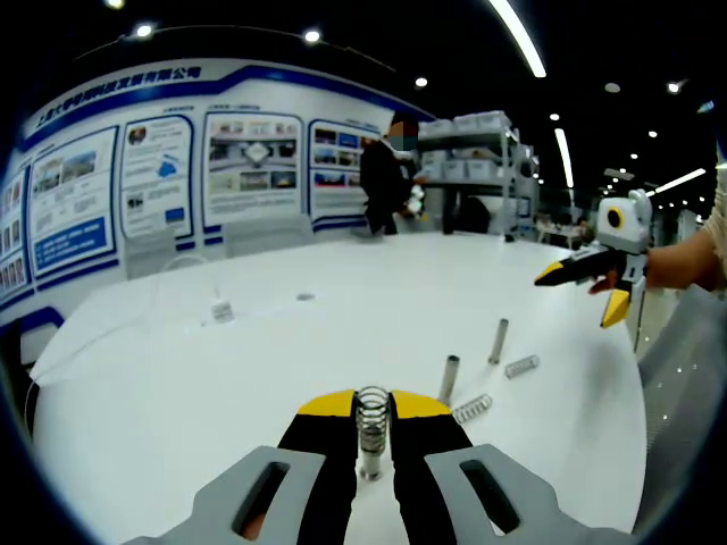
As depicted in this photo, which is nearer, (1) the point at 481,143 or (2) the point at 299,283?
(2) the point at 299,283

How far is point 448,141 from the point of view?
2449 millimetres

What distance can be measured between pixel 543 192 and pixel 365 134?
4622mm

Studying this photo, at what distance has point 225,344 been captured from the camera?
0.960ft

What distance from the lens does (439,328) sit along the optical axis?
1.148 feet

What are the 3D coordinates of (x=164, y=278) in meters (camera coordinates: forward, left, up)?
(0.592, 0.675, -0.003)

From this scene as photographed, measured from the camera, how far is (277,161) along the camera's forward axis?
187.1 cm

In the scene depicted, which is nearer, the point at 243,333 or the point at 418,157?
the point at 243,333

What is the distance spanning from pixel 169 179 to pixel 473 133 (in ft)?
9.427

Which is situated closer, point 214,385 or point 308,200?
point 214,385

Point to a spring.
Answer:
(370, 417)

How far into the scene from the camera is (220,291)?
0.500 meters

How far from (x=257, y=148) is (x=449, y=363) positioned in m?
2.192

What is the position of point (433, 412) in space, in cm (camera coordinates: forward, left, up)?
(8.0, -2.5, -5.2)

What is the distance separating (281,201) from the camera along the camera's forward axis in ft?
6.593

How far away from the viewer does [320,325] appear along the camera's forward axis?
0.362m

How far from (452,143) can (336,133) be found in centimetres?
140.5

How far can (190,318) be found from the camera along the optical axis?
14.08 inches
